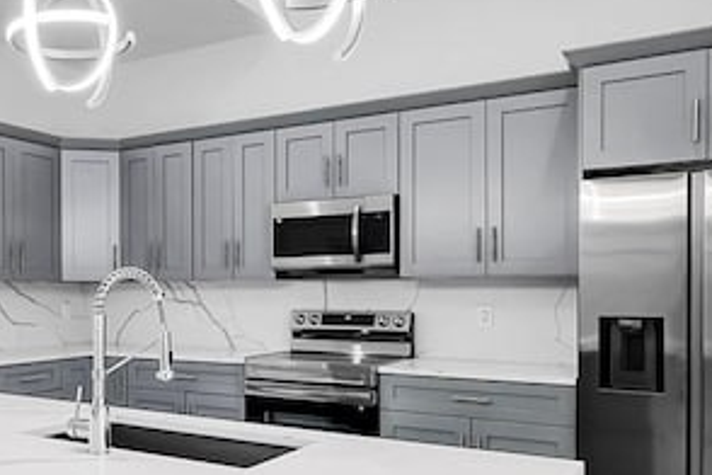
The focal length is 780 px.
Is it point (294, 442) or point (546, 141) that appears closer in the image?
point (294, 442)

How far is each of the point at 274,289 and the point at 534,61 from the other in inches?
73.5

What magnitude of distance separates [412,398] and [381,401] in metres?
0.15

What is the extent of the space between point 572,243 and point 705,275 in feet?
2.26

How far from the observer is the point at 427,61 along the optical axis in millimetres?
4489

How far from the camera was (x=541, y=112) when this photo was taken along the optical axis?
155 inches

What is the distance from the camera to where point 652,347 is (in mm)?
3316

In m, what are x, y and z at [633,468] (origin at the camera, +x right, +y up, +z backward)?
(1.08, -0.94, -3.32)

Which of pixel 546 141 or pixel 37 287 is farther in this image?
pixel 37 287

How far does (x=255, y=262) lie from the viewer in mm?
4463

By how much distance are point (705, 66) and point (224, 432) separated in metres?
2.43

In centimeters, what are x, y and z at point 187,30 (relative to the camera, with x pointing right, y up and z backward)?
(-104, 125, -474)

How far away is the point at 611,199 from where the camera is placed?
3.42 meters

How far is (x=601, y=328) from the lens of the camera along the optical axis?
3.39 meters

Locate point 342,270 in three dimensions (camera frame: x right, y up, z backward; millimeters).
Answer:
(-88, -181, -4220)

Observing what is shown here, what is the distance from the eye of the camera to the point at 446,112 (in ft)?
13.5

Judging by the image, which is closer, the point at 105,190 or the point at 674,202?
the point at 674,202

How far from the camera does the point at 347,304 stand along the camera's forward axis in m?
4.54

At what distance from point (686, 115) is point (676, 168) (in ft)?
0.67

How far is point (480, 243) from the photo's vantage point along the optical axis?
13.2 feet

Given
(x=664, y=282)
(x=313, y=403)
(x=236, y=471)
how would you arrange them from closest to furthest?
(x=236, y=471)
(x=664, y=282)
(x=313, y=403)

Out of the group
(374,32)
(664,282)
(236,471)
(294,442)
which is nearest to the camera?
(236,471)

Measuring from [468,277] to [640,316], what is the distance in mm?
966
